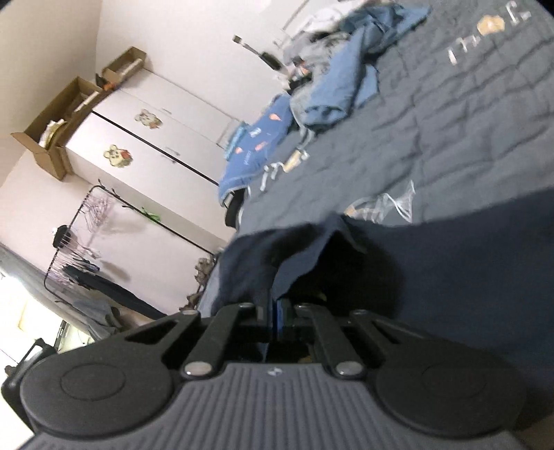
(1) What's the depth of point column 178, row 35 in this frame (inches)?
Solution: about 64.1 inches
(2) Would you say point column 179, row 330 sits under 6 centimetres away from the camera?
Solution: no
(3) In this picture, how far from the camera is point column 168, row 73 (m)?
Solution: about 2.045 metres
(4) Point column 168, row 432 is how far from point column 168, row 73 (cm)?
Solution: about 277.4 centimetres
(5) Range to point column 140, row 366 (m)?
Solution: about 0.053 metres
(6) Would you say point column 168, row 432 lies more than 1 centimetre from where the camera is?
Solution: yes
